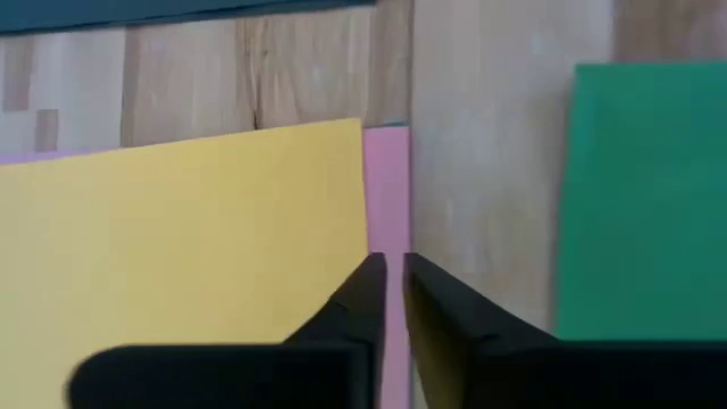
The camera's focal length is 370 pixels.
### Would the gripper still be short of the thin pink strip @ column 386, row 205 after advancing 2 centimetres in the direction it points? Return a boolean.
True

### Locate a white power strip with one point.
I don't see any white power strip in this image.

